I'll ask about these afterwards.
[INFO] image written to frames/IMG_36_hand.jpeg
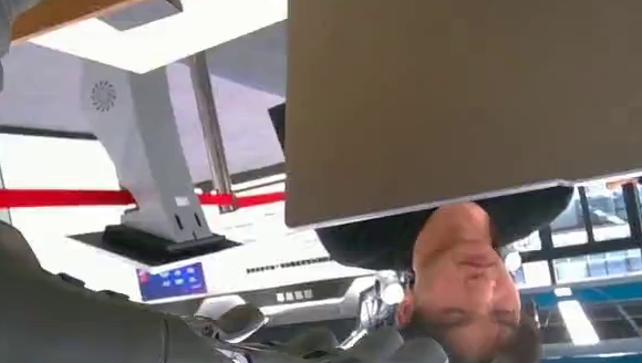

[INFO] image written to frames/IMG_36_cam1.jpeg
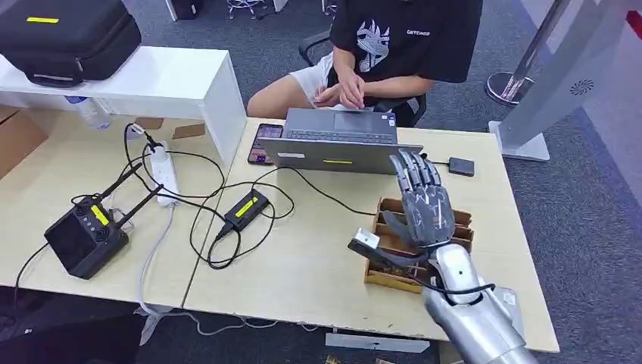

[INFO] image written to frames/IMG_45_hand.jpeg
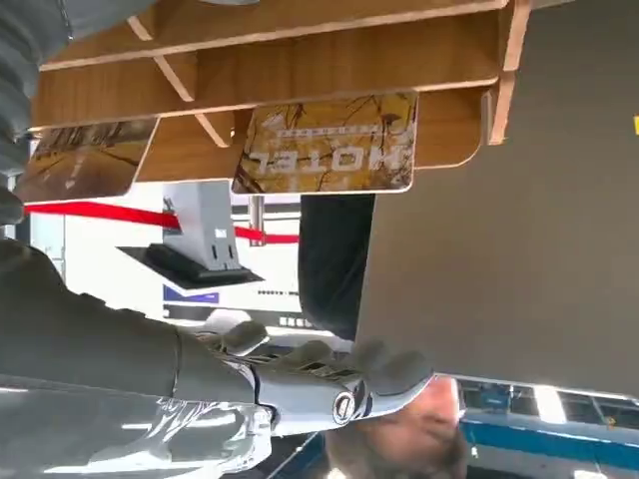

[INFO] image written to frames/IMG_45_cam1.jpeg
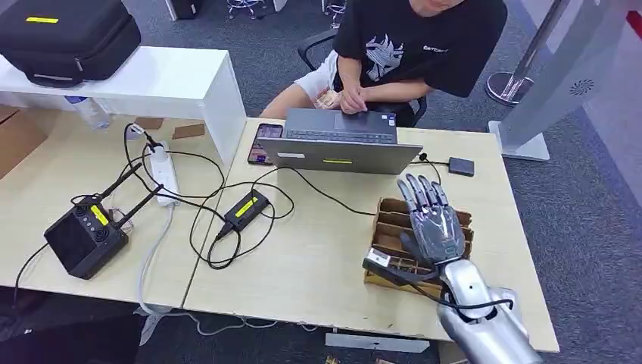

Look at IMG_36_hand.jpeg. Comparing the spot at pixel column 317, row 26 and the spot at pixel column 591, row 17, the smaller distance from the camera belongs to the spot at pixel column 591, row 17.
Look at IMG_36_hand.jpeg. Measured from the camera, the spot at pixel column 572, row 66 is 19 cm away.
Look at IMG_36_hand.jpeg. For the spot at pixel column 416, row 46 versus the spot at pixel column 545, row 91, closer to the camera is the spot at pixel column 545, row 91.
